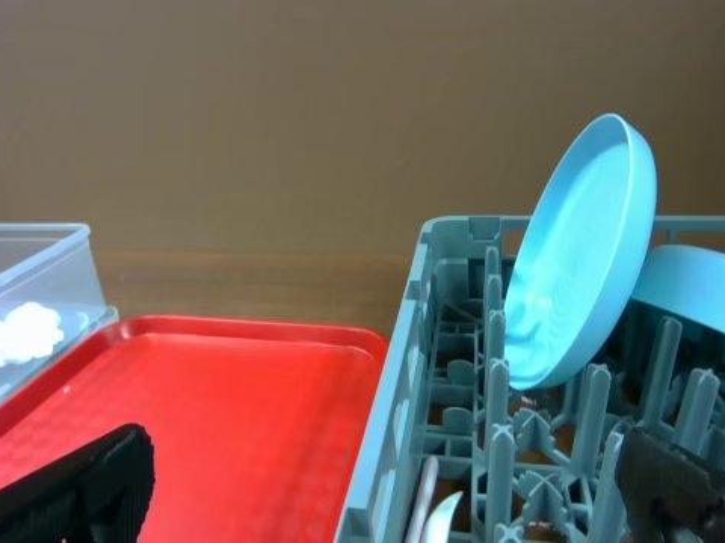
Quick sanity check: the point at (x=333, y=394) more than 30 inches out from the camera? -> No.
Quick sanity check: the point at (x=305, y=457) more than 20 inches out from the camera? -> No.
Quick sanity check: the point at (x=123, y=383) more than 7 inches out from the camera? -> Yes.
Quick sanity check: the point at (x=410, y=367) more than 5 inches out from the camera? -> Yes.
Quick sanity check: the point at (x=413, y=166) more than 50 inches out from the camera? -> No.
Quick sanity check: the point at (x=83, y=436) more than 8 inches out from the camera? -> Yes.
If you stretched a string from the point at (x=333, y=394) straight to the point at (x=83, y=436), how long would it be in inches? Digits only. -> 7.4
